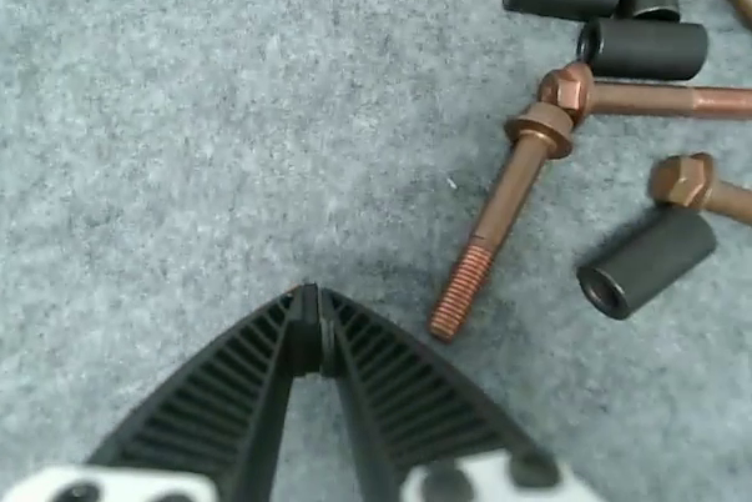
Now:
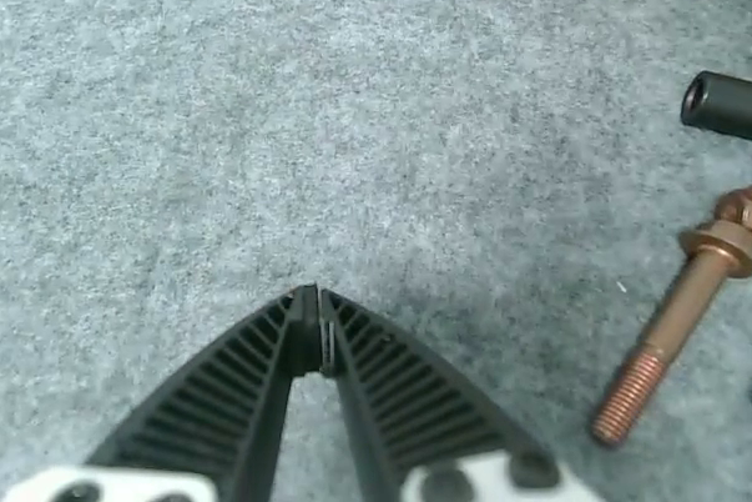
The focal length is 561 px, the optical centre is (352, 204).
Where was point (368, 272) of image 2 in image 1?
[193, 206]
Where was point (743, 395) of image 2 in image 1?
[570, 269]
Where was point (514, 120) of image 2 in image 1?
[336, 23]
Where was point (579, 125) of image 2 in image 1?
[402, 22]
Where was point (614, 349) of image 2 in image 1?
[448, 245]
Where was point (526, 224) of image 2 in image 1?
[356, 132]
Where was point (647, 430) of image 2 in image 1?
[482, 318]
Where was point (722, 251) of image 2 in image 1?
[539, 134]
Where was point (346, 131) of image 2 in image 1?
[153, 55]
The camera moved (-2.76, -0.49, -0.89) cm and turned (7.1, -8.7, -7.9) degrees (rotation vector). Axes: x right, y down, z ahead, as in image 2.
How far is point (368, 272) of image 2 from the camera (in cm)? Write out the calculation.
Same point in image 1: (193, 206)
Lens distortion: small
With the camera's turn undone = (193, 206) rotated by (-7.1, 8.7, 7.9) degrees = (278, 259)
Disparity in x = 278 - 368 = -90 px
Pixels from centre = 278 - 352 = -74 px
Depth = (focal length × move right - pixels from centre × move ahead) / disparity = (561 × (-2.76) - (-74) × (-0.89)) / (-90) = (-1548.36 - 65.86) / (-90) = -1614.22 / (-90) = 17.9 cm
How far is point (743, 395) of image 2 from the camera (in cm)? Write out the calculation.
Same point in image 1: (570, 269)
Lens distortion: small
With the camera's turn undone = (570, 269) rotated by (-7.1, 8.7, 7.9) degrees = (665, 388)
Disparity in x = 665 - 743 = -78 px
Pixels from centre = 665 - 352 = 313 px
Depth = (focal length × move right - pixels from centre × move ahead) / disparity = (561 × (-2.76) - 313 × (-0.89)) / (-78) = (-1548.36 - (-278.57)) / (-78) = -1269.79 / (-78) = 16.3 cm
